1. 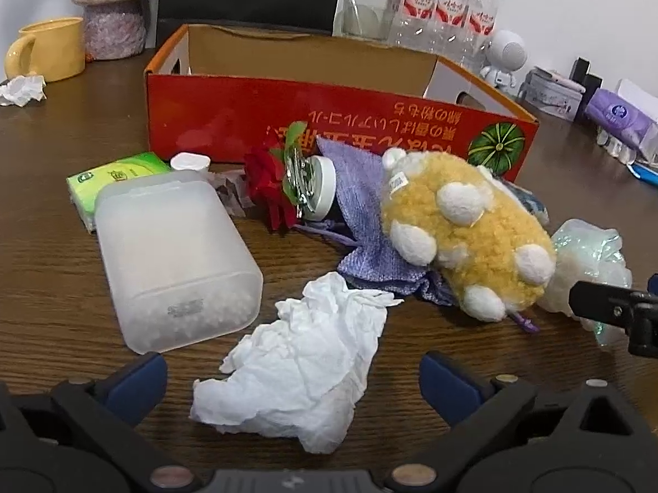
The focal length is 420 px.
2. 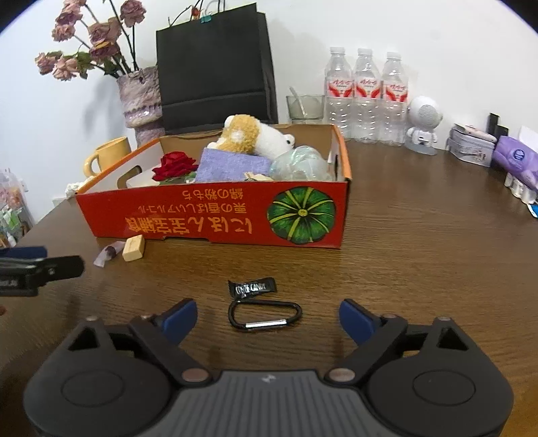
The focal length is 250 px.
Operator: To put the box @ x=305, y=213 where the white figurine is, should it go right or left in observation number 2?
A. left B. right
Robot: B.
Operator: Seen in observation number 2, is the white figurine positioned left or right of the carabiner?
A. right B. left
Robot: A.
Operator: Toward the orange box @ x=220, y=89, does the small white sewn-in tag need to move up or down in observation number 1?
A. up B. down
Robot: A.
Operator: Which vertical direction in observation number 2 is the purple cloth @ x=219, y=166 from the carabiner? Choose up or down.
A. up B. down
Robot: A.
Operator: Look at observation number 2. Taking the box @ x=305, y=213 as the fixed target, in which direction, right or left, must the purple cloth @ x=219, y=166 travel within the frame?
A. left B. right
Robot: B.
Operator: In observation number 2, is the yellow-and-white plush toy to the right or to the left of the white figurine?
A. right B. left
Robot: B.
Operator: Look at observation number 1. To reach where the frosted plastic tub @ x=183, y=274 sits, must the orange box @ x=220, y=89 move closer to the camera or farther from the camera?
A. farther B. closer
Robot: B.
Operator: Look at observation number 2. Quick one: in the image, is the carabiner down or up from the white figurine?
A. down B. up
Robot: A.
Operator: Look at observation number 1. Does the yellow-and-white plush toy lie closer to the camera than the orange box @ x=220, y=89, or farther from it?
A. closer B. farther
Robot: A.
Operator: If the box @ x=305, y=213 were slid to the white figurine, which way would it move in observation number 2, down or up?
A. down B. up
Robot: B.
